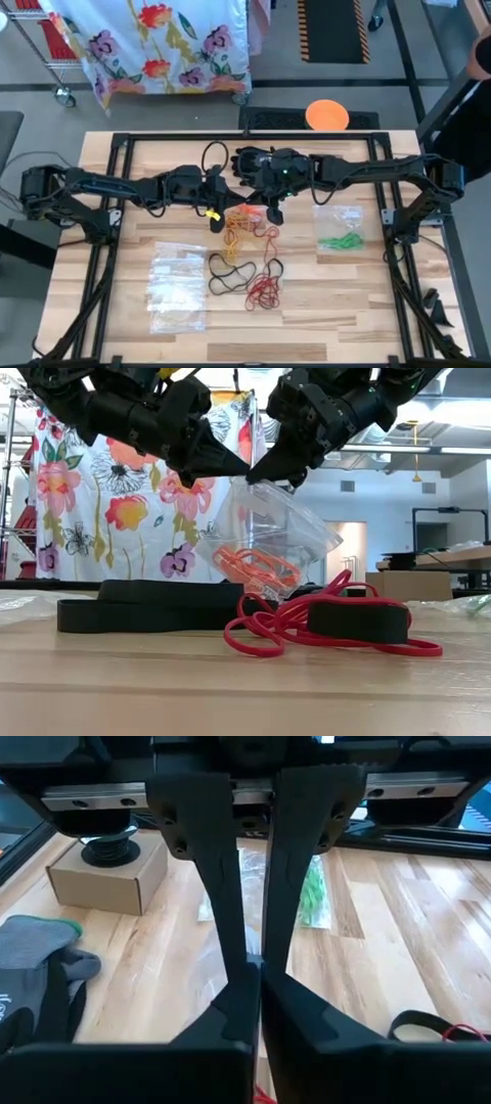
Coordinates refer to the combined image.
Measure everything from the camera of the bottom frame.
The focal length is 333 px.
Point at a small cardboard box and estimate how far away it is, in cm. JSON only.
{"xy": [106, 874], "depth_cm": 35.8}
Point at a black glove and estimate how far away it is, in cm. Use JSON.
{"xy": [3, 993], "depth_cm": 28.0}
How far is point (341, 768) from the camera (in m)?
0.111
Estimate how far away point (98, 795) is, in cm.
13.1
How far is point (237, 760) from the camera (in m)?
0.117
